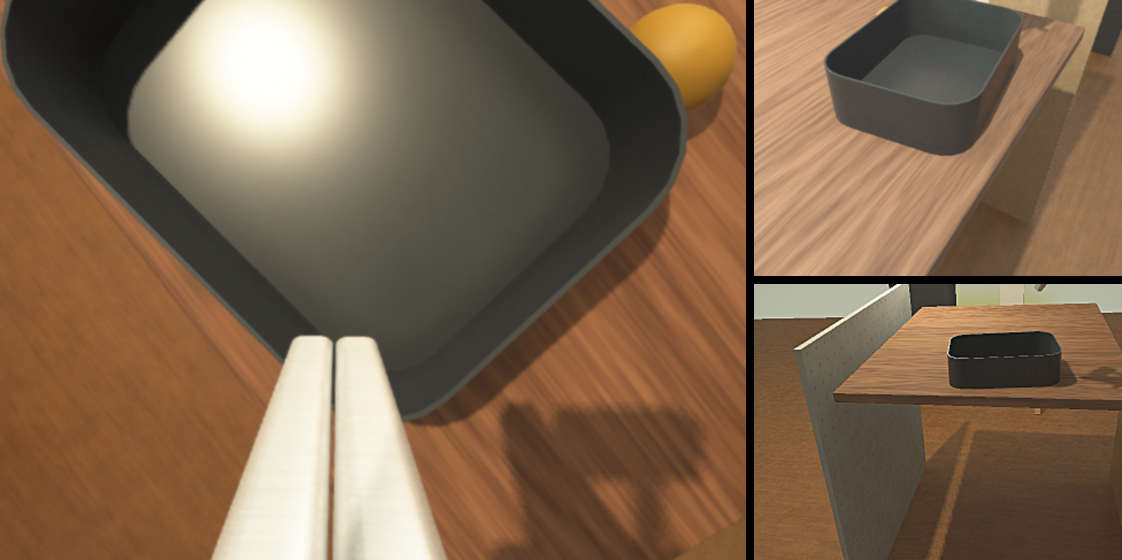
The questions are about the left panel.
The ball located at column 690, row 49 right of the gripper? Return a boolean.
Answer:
true
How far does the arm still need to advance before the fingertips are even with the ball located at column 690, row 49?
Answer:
It's 19.2 cm.
